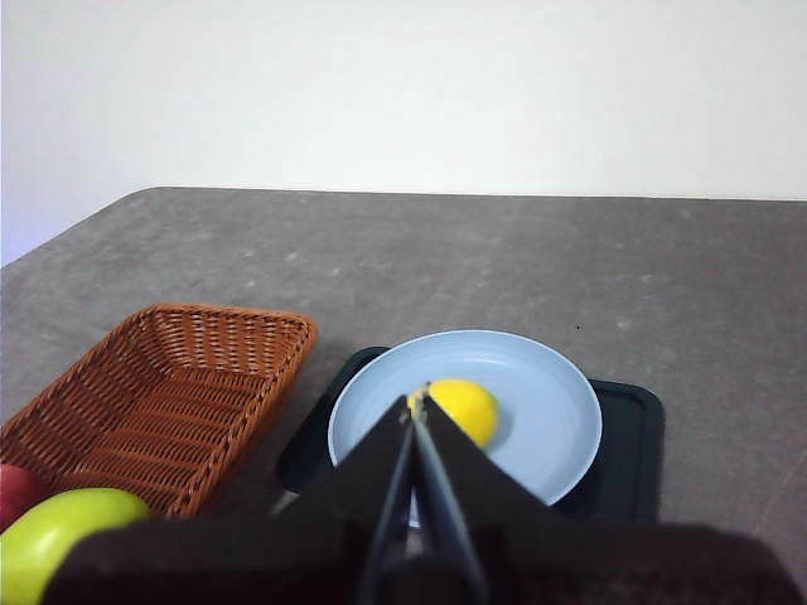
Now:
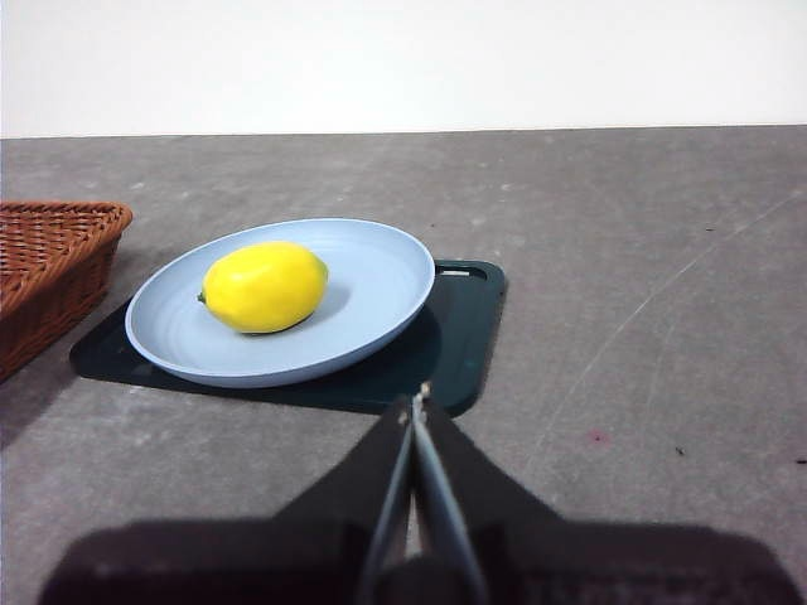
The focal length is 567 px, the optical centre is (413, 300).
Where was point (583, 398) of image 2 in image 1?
hidden
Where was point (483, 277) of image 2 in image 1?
[641, 408]
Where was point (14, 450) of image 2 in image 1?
hidden
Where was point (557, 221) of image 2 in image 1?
[706, 330]
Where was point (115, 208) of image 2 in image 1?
[303, 324]
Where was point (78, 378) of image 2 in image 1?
[287, 493]
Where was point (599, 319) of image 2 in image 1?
[763, 468]
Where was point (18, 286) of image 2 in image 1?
[245, 420]
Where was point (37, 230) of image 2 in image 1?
[231, 333]
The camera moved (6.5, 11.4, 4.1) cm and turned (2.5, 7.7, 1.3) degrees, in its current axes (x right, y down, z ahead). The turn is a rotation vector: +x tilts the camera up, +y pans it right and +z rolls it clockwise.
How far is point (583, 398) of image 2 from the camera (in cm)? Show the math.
In image 1: hidden, so can't triangulate
Depth by eye ≈ 30.7 cm
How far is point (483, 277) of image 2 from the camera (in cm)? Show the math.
In image 1: (641, 408)
Lens distortion: small
Without the rotation = (641, 408) rotated by (-2.5, -7.7, -1.3) degrees = (561, 424)
Disparity in y = 424 − 277 = 147 px
Pixels from centre = 424 − 300 = 124 px
Depth = (focal length × move down − pixels from centre × move ahead) / disparity = (567 × 11.4 − 124 × 4.1) / 147 = (6463.8 − 508.4) / 147 = 5955.4 / 147 = 40.5 cm
